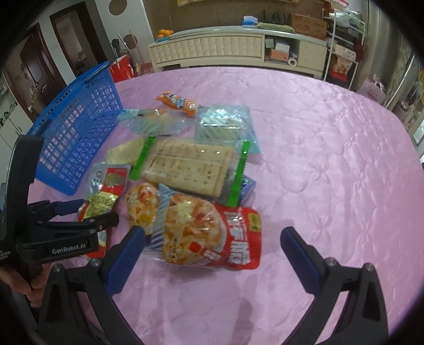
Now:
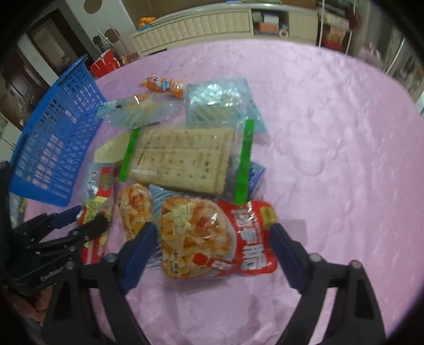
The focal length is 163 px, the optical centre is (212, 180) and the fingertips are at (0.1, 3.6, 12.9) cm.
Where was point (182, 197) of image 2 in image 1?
[187, 195]
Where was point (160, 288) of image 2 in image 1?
[156, 273]
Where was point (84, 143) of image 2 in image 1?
[98, 141]
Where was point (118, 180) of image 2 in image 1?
[129, 178]
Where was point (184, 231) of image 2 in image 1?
[185, 221]
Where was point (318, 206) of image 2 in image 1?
[298, 217]
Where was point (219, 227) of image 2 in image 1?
[213, 222]
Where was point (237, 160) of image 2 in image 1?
[233, 173]
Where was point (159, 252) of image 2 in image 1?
[160, 238]
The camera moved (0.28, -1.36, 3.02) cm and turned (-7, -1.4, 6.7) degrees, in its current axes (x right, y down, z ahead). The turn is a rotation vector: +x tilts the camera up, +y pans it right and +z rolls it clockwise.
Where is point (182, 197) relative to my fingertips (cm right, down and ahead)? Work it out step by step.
In image 1: (187, 195)
Lens distortion: small
Without the rotation = (187, 195) rotated by (7, 1.4, -6.7) degrees = (192, 178)
Disparity in y = 178 - 197 = -19 px
Pixels from centre = 178 - 180 = -2 px
Depth = (focal length × move down - pixels from centre × move ahead) / disparity = (163 × (-1.36) - (-2) × 3.02) / (-19) = (-221.68 - (-6.04)) / (-19) = -215.64 / (-19) = 11.3 cm
Right of the camera = (x - centre x) × depth / focal length = (182 - 212) × 11.3 / 163 = -2.1 cm
Down from the camera = (y - centre y) × depth / focal length = (197 - 180) × 11.3 / 163 = 1.2 cm
From the fingertips = (right, down, depth) - fingertips = (-2.1, 1.2, 11.3) - (0.1, 3.6, 12.9) = (-2.2, -2.4, -1.6) cm
Is that point where the fingertips would close? no
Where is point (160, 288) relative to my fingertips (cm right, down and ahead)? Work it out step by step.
In image 1: (156, 273)
Lens distortion: too large to triangulate
Estimated depth ≈ 12.2 cm
Right of the camera ≈ -4.8 cm
Down from the camera ≈ 10.0 cm
From the fingertips = (right, down, depth) - fingertips = (-4.8, 10.0, 12.2) - (0.1, 3.6, 12.9) = (-4.9, 6.4, -0.7) cm
Is that point where the fingertips would close? no
